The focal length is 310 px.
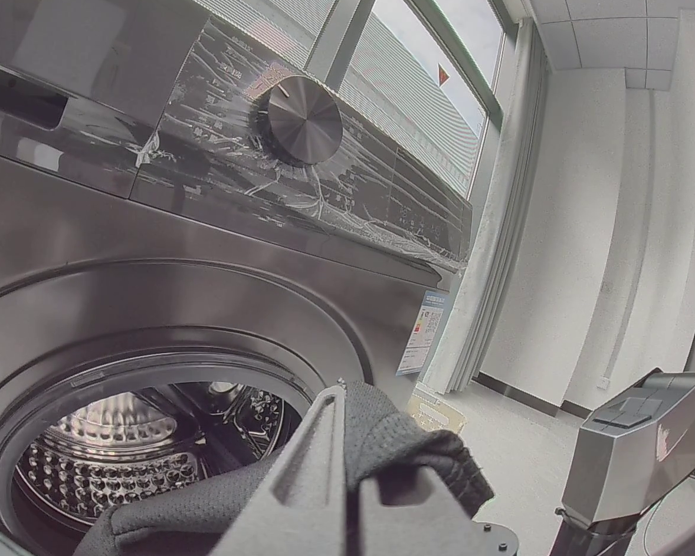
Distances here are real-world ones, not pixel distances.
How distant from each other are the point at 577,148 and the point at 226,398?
284.5cm

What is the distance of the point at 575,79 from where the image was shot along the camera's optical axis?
1980 mm

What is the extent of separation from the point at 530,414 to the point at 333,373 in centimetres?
227.6

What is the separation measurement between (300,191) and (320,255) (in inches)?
2.19

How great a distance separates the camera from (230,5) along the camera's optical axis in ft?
2.233

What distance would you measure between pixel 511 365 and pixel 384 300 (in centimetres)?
231.7

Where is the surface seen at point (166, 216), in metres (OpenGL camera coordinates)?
(-0.105, 0.033, -0.158)

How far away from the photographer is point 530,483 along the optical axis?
46.49 inches

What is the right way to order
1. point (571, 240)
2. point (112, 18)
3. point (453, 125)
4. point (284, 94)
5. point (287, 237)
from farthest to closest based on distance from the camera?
point (571, 240) > point (453, 125) > point (287, 237) > point (284, 94) > point (112, 18)

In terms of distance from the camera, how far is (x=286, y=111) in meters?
0.170

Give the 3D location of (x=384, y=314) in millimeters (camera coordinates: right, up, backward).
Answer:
(39, -39, -326)

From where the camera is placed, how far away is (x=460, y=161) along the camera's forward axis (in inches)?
67.53

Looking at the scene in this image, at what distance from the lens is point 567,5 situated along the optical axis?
4.668 ft

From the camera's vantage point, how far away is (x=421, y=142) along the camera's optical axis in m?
1.406

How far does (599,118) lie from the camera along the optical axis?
1.891 m

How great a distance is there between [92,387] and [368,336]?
24.4 cm

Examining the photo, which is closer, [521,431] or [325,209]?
[325,209]

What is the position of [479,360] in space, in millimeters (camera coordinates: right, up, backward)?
(974, -635, -2186)

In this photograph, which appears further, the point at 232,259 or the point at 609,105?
the point at 609,105

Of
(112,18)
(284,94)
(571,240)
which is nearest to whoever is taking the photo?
(112,18)

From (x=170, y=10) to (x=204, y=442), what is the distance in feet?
2.109

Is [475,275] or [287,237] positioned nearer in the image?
[287,237]

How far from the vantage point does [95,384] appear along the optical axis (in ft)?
0.520
